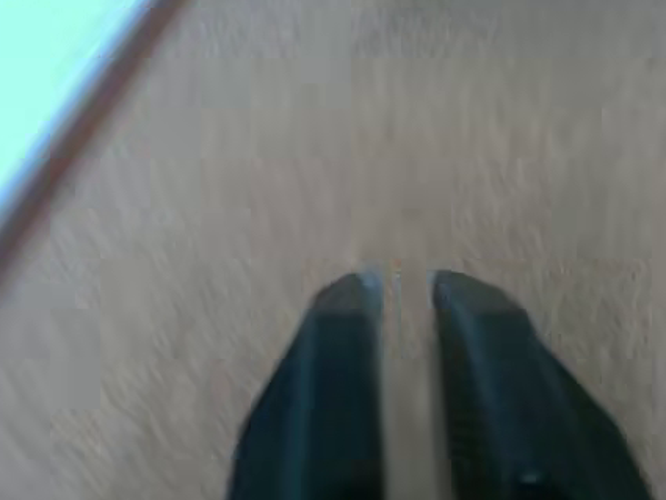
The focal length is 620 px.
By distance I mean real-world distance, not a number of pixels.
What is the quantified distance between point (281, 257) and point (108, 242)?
4.8 cm

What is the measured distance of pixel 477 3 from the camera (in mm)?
172

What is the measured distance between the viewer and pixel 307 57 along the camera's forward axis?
17.9 centimetres

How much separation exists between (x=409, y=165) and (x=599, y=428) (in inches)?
3.43

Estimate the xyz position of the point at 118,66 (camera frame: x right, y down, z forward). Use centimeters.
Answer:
(-7.1, -6.1, 20.4)

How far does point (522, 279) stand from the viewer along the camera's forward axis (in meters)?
0.118

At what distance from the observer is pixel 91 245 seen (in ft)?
0.515

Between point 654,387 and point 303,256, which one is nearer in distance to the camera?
point 654,387

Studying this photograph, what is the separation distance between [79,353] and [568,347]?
0.102 metres

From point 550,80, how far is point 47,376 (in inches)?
5.28

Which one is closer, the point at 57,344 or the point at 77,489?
the point at 77,489

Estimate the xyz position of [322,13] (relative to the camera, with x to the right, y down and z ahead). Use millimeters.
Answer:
(-3, -74, 190)

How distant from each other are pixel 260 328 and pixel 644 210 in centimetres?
8.0

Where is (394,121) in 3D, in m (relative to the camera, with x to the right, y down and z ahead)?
(0.015, -0.032, 0.153)

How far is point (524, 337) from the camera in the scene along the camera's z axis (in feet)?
0.252

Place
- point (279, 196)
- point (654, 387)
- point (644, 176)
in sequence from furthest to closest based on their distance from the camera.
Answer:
point (279, 196)
point (644, 176)
point (654, 387)

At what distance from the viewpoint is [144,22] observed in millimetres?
217

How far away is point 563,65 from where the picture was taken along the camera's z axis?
14.9cm

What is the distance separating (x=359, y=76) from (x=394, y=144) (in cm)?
3.0

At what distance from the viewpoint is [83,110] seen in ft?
0.641

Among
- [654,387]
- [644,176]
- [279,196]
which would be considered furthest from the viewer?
[279,196]

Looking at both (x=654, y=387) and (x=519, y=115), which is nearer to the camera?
(x=654, y=387)

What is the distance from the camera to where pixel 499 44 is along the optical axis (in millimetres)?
159
